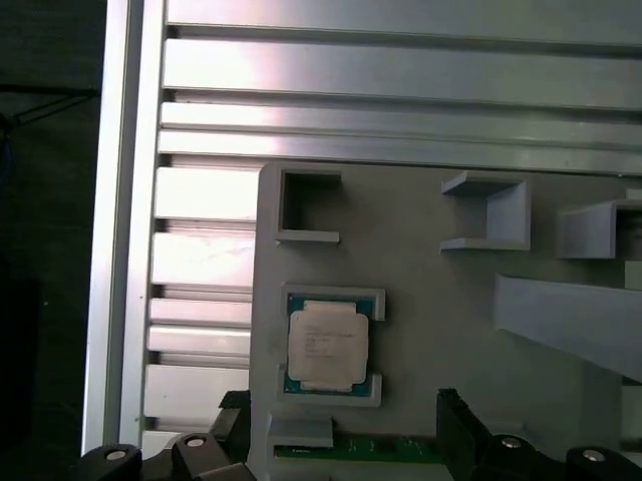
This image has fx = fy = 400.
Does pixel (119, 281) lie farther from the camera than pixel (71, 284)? No
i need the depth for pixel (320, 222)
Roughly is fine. 23 centimeters
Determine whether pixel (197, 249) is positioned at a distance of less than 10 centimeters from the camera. No
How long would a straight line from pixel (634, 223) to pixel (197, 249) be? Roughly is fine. 24 centimeters
